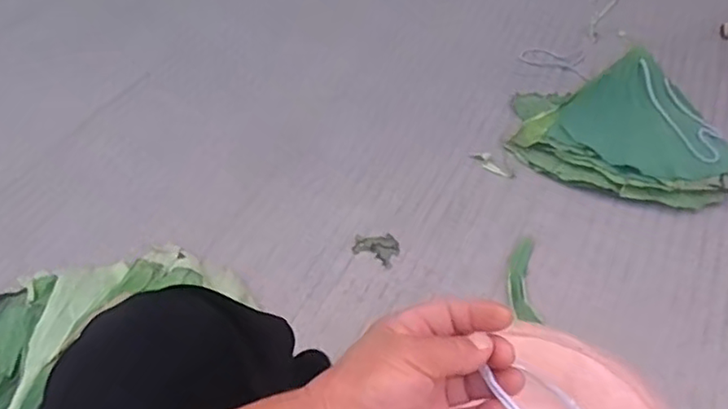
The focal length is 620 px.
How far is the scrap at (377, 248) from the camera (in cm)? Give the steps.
Edge pixels: (351, 250), (400, 250)
Real size ≈ 8.0 cm
Size in pixels = 400 - 351 = 49 px
Depth = focal length * real size / size in pixels = 620 * 8.0 / 49 = 101.2 cm
